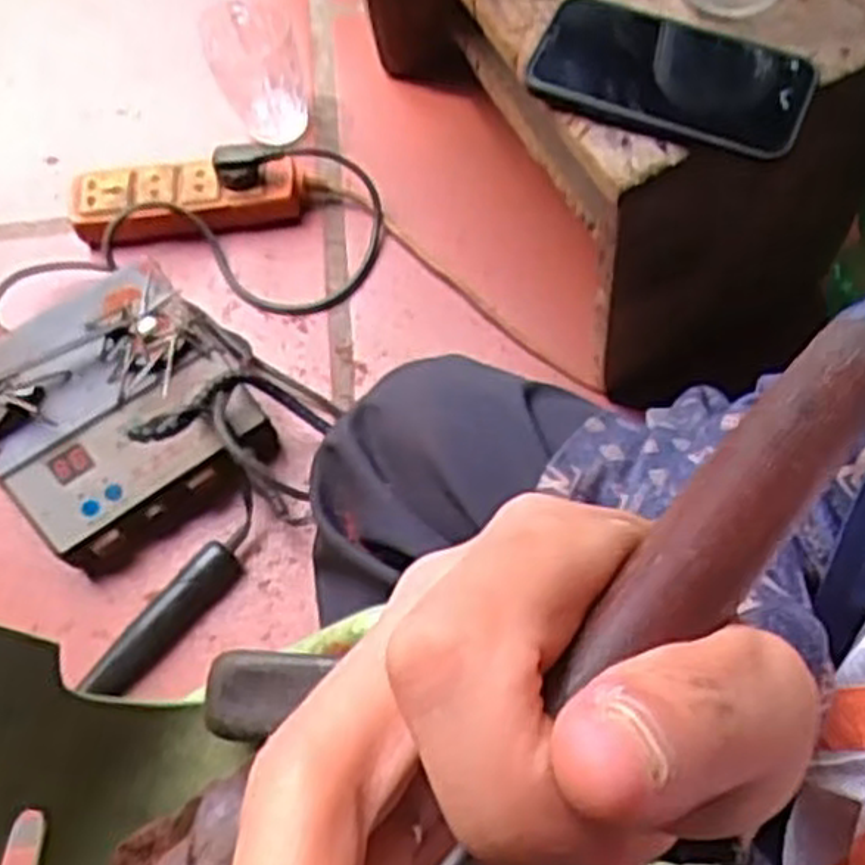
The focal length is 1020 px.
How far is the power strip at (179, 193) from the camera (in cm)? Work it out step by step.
Edge pixels: (68, 213), (302, 185)
Physical size: about 20.1 cm
Size in the image = sqrt((302 - 68)^2 + (213 - 185)^2) = 236 px
Distance from the camera = focal length * physical size / size in the image = 1020 * 20.1 / 236 = 86.9 cm
